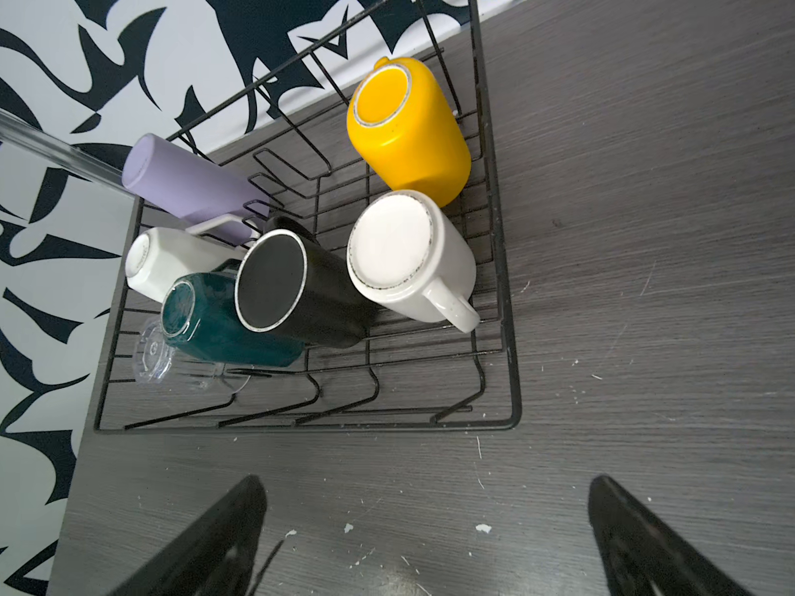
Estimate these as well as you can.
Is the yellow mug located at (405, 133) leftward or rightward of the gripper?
The yellow mug located at (405, 133)? left.
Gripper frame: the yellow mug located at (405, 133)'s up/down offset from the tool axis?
Jog 3.2 in up.
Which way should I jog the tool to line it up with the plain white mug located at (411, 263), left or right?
My answer: left.
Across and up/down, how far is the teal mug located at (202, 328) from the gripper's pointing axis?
The gripper should go 7.4 in to the left and 2.1 in down.
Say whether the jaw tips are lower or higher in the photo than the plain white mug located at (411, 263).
In the photo, the jaw tips appear lower than the plain white mug located at (411, 263).
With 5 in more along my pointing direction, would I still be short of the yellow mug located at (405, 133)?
yes
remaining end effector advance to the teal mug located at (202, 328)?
6.7 in along the approach axis.
